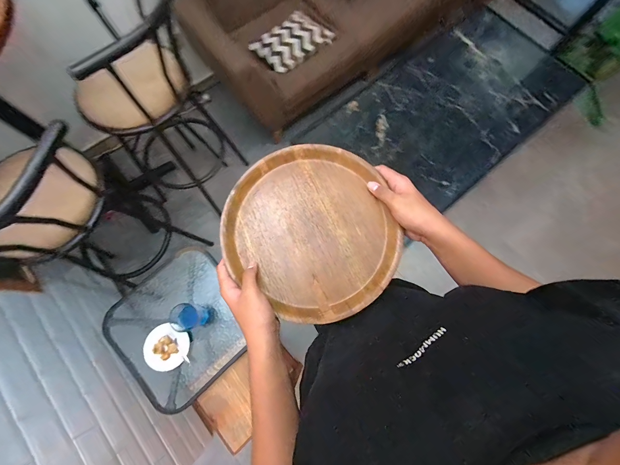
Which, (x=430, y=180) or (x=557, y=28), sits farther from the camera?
(x=557, y=28)

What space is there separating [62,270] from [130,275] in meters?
0.230

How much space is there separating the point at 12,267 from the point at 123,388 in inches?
21.66

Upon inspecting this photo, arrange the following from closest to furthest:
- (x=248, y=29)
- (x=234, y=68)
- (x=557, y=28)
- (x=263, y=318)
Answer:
(x=263, y=318)
(x=234, y=68)
(x=248, y=29)
(x=557, y=28)

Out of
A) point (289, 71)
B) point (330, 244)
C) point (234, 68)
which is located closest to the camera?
point (330, 244)

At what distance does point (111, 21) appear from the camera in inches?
39.22

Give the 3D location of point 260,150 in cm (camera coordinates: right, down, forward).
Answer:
(-36.6, -60.0, 198.0)

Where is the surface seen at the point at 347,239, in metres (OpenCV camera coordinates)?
(0.064, 0.012, 0.453)

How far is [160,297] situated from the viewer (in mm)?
1007

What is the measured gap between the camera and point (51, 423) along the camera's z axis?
2.273 ft

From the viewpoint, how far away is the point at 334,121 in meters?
1.180

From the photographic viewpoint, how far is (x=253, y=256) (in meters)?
0.451

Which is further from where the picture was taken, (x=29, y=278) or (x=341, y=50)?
(x=341, y=50)

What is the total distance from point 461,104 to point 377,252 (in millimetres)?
1122

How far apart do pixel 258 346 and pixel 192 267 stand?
2.459 feet

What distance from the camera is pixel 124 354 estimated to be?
93.7cm

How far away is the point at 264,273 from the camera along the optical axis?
0.444 metres

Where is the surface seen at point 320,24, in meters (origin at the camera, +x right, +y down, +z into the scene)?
(0.054, -1.119, 1.445)

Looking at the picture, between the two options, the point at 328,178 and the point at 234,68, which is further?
the point at 234,68

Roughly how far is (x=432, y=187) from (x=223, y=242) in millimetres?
961

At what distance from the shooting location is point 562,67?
1311 mm

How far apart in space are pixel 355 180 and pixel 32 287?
45.24 inches

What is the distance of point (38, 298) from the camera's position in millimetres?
911
